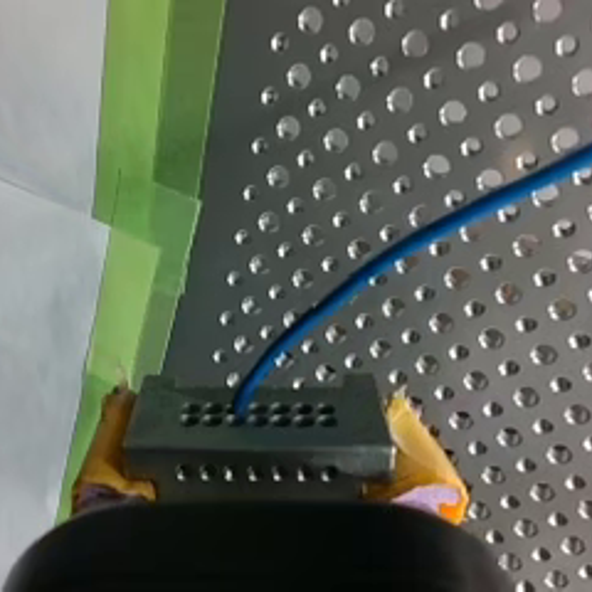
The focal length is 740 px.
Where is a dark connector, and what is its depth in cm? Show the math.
Pixel: (260, 427)
Endpoints: (124, 437), (390, 437)
Apparent size = 390 - 124 = 266 px
Actual size: about 4.2 cm
Distance from the camera = focal length * actual size / apparent size = 740 * 4.2 / 266 = 11.7 cm
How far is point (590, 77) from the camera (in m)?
0.252
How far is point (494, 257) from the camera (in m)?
0.287
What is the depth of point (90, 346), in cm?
37.2
